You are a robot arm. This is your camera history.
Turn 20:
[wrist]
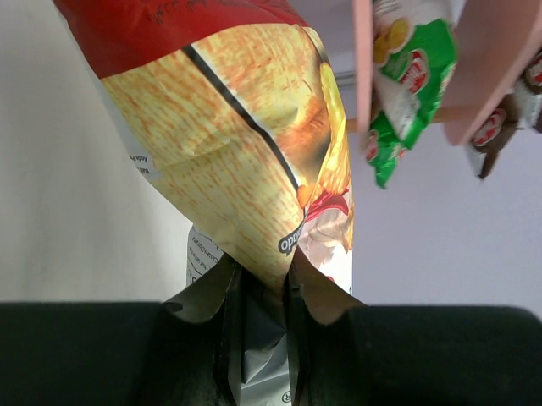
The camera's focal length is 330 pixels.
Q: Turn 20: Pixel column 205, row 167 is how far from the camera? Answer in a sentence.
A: Measured from the camera, pixel column 205, row 167 is 9.7 centimetres away.
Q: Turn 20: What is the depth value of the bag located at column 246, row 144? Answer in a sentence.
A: The camera sees the bag located at column 246, row 144 at a depth of 9.5 centimetres.
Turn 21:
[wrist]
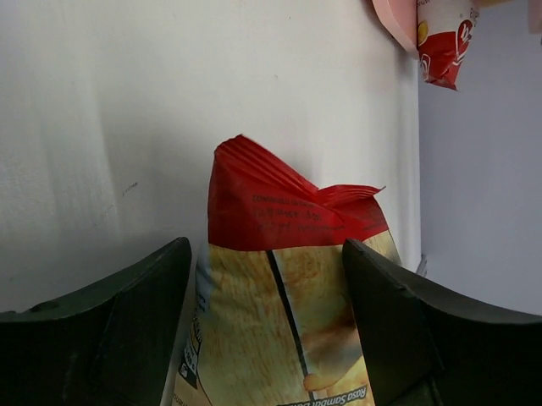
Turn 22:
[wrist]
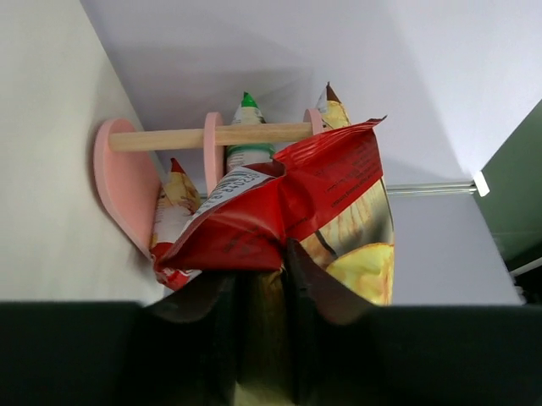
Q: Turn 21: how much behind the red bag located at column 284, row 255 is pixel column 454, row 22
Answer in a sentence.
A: The distance from the camera to pixel column 454, row 22 exceeds that to the red bag located at column 284, row 255 by 36.3 centimetres.
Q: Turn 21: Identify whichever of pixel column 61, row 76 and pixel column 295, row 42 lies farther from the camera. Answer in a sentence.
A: Between pixel column 61, row 76 and pixel column 295, row 42, the one lying at greater depth is pixel column 295, row 42.
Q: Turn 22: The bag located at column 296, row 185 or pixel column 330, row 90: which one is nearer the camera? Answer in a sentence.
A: Comparing the bag located at column 296, row 185 and pixel column 330, row 90, the smaller distance from the camera belongs to the bag located at column 296, row 185.
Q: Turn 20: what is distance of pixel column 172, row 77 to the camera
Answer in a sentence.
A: From where the picture was taken, pixel column 172, row 77 is about 8.5 centimetres away.
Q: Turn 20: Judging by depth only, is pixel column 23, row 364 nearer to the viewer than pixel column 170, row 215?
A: Yes
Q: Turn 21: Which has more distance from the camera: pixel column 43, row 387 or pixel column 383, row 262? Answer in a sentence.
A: Between pixel column 383, row 262 and pixel column 43, row 387, the object deeper in the scene is pixel column 383, row 262.
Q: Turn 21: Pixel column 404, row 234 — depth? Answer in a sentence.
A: The camera depth at pixel column 404, row 234 is 60.5 centimetres.
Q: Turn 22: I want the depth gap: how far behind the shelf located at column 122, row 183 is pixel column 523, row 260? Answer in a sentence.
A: The depth gap between the shelf located at column 122, row 183 and the farther pixel column 523, row 260 is 149.1 centimetres.
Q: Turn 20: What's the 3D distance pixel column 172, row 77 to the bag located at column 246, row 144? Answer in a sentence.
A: The straight-line distance between pixel column 172, row 77 and the bag located at column 246, row 144 is 2.6 centimetres.
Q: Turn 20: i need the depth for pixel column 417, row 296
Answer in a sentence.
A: Pixel column 417, row 296 appears at a camera distance of 71.6 centimetres.
